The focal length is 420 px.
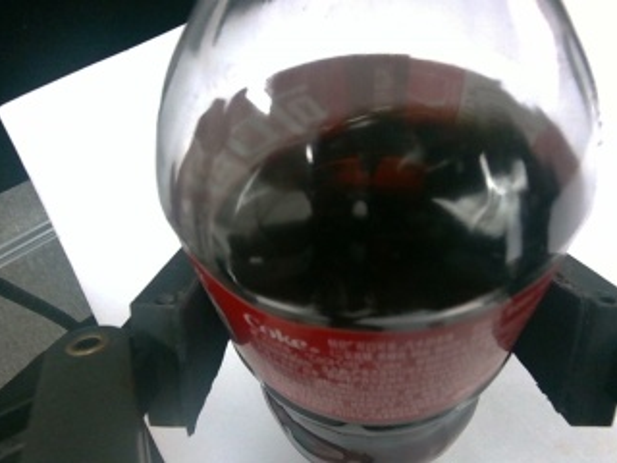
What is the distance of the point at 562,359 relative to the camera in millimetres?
77

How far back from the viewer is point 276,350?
65 millimetres

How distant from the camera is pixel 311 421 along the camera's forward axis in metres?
0.08

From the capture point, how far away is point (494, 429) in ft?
0.54

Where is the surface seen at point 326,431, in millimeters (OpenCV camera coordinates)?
(4, 38, 80)

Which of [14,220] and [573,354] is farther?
[14,220]

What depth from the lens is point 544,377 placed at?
83mm

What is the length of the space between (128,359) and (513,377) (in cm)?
16.4

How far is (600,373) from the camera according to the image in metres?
0.07

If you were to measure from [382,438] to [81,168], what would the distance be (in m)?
0.32

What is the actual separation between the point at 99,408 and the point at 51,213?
0.939 ft

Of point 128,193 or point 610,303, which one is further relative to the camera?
point 128,193

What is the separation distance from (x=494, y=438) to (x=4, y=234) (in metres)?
1.59

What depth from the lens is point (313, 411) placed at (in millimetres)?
75

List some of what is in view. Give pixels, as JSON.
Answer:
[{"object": "red label", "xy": [353, 371]}]

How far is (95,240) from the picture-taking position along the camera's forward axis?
0.27 m

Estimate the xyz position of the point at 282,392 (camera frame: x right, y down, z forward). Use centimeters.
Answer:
(-0.5, 2.9, 7.6)

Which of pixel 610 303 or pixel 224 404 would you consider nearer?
pixel 610 303
